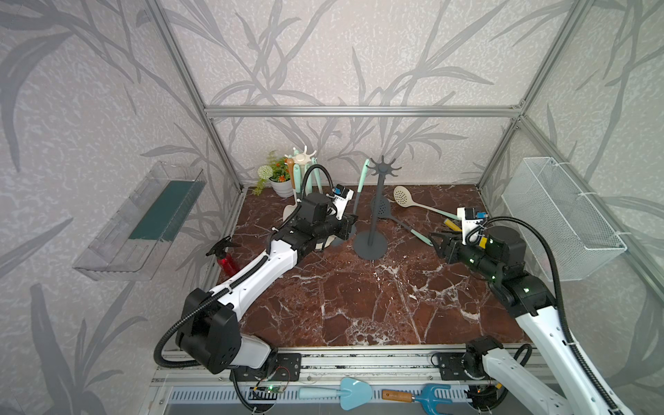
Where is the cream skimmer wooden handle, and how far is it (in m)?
(291, 161), 0.726 m
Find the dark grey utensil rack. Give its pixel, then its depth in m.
(368, 245), 1.014 m
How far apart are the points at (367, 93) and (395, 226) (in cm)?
53.2
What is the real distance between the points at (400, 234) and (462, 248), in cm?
44.3
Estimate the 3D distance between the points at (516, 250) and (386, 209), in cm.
65.6
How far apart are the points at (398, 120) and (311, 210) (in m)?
0.618
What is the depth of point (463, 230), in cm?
61.6
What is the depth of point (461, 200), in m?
1.177
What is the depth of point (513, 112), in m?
0.952
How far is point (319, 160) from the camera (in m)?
1.168
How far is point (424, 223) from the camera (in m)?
1.093
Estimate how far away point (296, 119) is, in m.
1.006
